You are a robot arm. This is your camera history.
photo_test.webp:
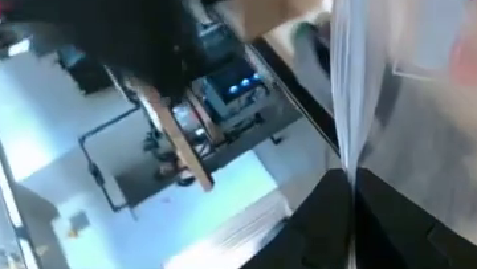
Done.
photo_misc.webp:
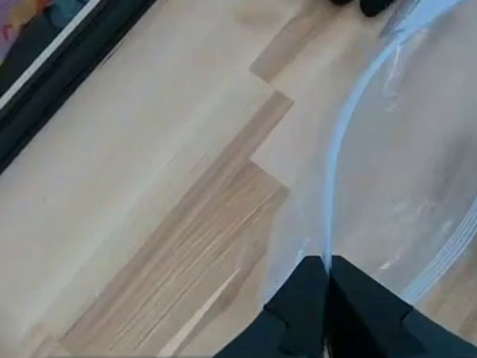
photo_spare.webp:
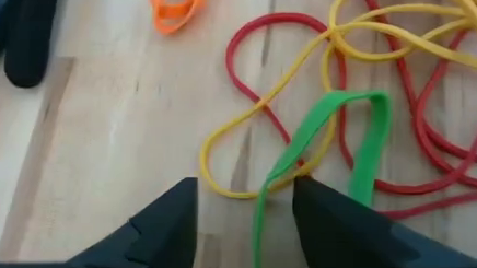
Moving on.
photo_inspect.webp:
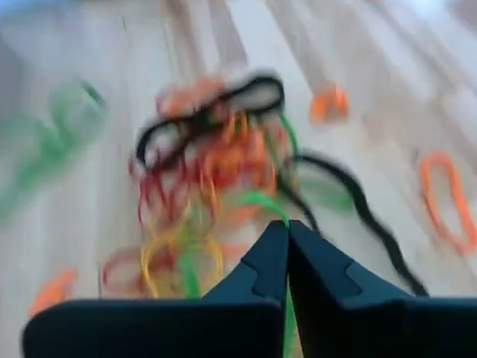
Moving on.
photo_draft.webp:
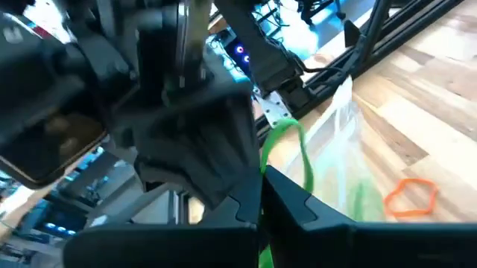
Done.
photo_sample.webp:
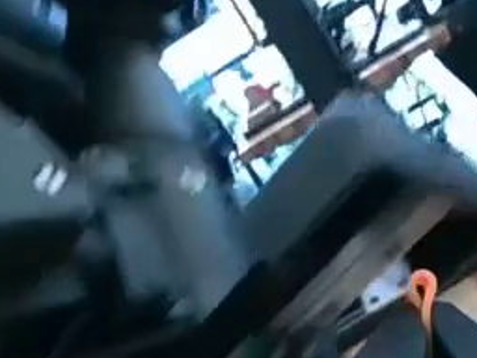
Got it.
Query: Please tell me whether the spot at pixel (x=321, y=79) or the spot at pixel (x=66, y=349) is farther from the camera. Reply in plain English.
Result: Looking at the spot at pixel (x=321, y=79) and the spot at pixel (x=66, y=349), the one further back is the spot at pixel (x=321, y=79).
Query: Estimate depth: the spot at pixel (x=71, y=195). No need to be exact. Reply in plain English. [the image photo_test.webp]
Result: From the look of it, the spot at pixel (x=71, y=195) is 15 ft from the camera.
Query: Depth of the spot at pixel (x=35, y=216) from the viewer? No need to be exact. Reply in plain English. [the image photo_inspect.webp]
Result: The spot at pixel (x=35, y=216) sits 1 ft from the camera.
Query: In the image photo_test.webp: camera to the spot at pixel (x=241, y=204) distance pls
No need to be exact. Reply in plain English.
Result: Seen from the camera, the spot at pixel (x=241, y=204) lies at a depth of 15 ft.
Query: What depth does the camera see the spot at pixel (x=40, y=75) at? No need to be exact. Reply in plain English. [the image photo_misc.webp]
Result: The depth of the spot at pixel (x=40, y=75) is 1 ft.
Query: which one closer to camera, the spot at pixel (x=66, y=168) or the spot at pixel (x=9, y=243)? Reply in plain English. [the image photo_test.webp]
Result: Comparing the spot at pixel (x=66, y=168) with the spot at pixel (x=9, y=243), the nearer to the camera is the spot at pixel (x=9, y=243).
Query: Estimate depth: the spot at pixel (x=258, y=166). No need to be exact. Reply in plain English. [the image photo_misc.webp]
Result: The z-distance from the camera to the spot at pixel (x=258, y=166) is 1 ft.
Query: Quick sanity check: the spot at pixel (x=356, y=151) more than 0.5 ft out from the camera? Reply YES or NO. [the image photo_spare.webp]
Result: NO
